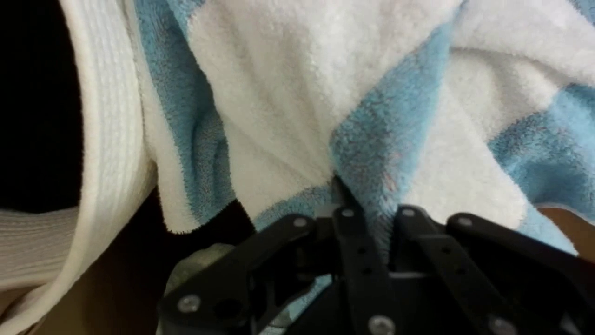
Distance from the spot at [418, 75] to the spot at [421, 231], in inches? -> around 2.4 in
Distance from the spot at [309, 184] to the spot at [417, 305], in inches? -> around 3.5 in
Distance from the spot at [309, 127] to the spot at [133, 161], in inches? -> around 5.0 in
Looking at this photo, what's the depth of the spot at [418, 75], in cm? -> around 13.5 cm
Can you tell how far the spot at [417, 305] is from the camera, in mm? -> around 86 mm
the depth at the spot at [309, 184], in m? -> around 0.167 m
